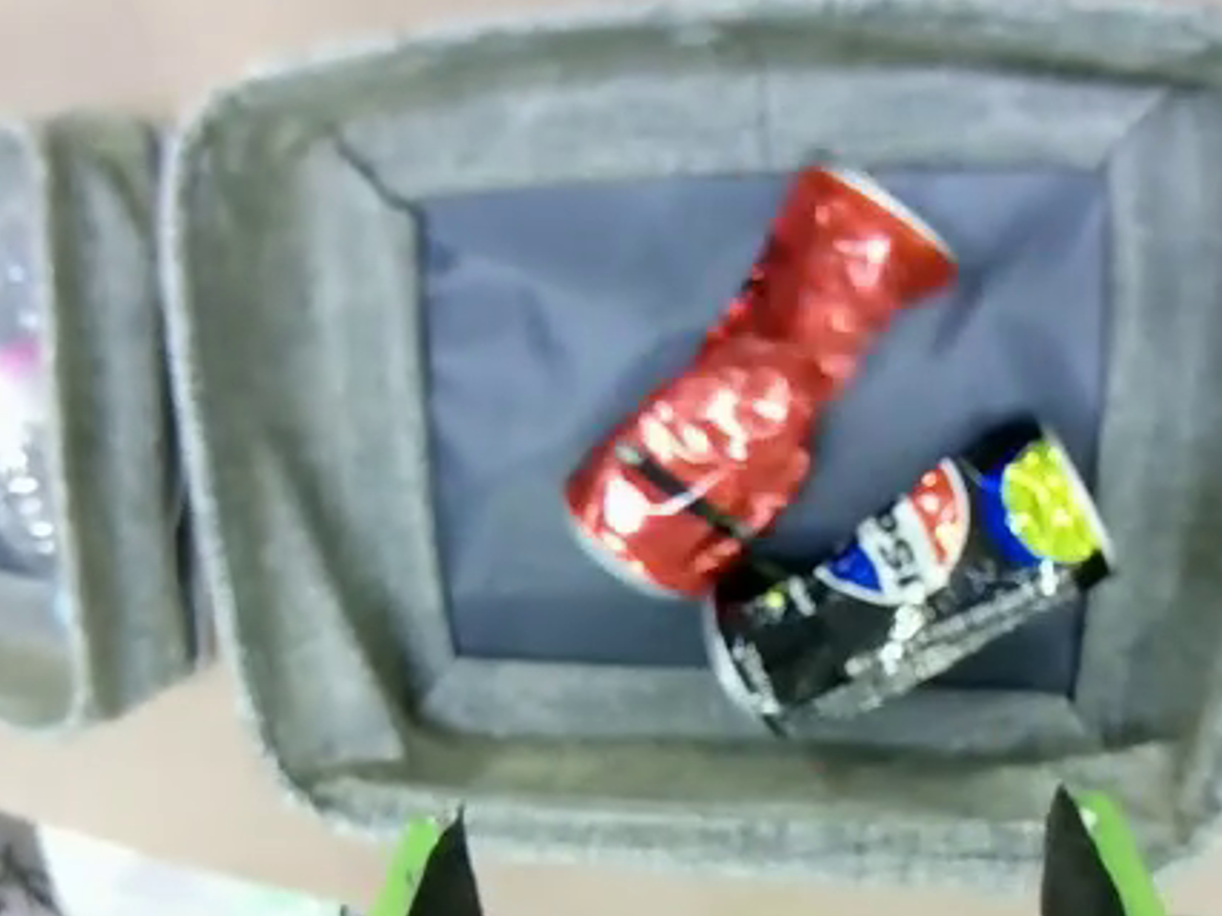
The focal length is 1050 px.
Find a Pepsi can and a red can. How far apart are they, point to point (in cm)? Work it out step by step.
Pepsi can: at (922, 571), depth ≈ 27.0 cm
Red can: at (751, 379), depth ≈ 26.7 cm
Offset in the image plane ≈ 6.7 cm
Depth offset = 27.0 - 26.7 = 0.3 cm
Total distance = sqrt(offset in the image plane^2 + depth offset^2) = sqrt(6.7^2 + 0.3^2) = 6.7 cm
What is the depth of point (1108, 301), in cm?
27.9
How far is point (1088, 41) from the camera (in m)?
0.210
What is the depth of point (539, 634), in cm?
34.6
